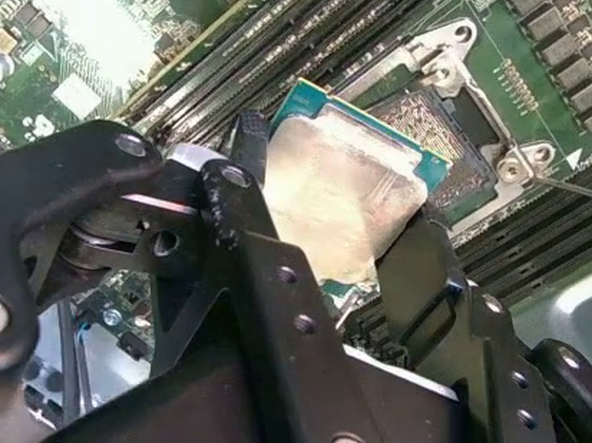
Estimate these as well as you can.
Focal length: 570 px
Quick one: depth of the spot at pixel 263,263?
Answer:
85 millimeters
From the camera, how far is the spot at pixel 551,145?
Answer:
205 millimeters
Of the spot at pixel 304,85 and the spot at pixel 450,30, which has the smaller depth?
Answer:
the spot at pixel 304,85
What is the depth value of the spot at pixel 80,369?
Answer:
219 millimeters
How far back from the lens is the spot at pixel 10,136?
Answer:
207 millimeters
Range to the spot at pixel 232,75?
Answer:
192 millimeters
